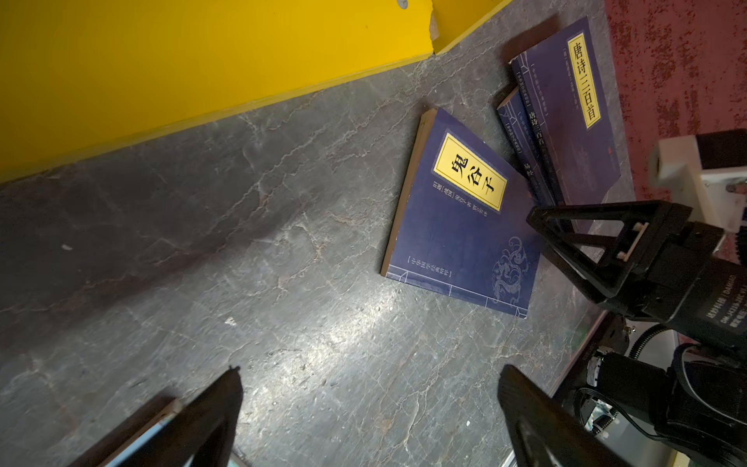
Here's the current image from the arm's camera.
forward gap from the fingertips along the tool axis to the navy book near [465, 245] (cm): 14.2
lateral move to align with the navy book near [465, 245] (cm; use signs: + is right): 8.7
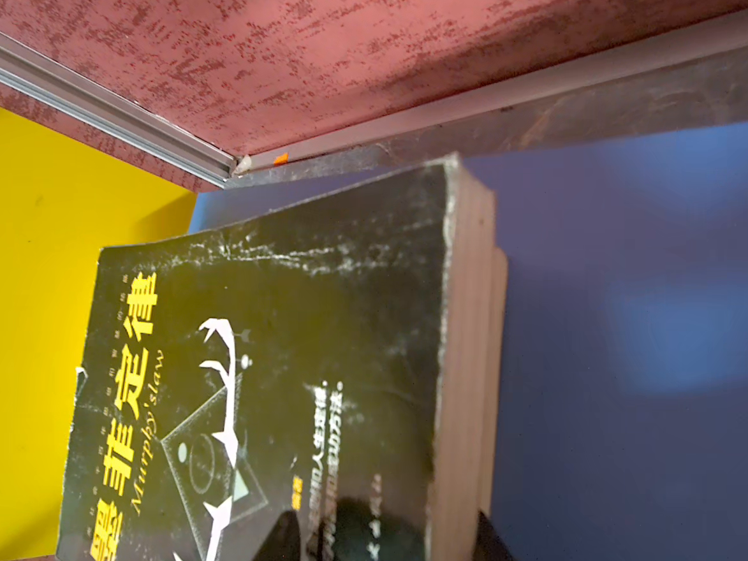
forward gap from the fingertips along the tool axis to the black book near [288, 375] (cm): 2.0
lateral move to align with the black book near [288, 375] (cm; count right as positive): -1.8
